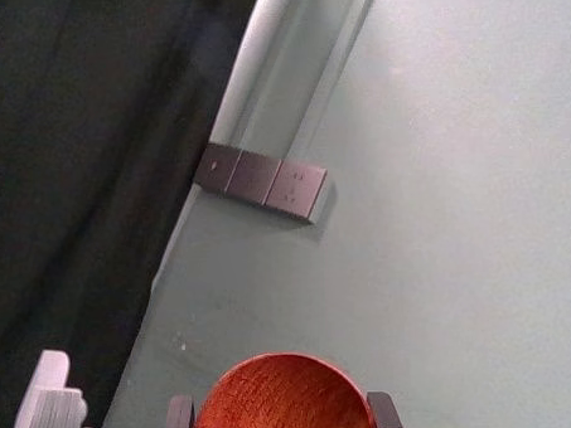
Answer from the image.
I want to know how far the spot at pixel (148, 322) is from the camera.
94.4 cm.
I'm trying to tell which is farther from the camera, the spot at pixel (289, 101) or the black drape near (32, 117).
The spot at pixel (289, 101).
How far from the camera would you say the spot at pixel (132, 312) is?
91.9 cm.
What's the distance to the spot at pixel (474, 416) from the camera position?
66.9 cm.
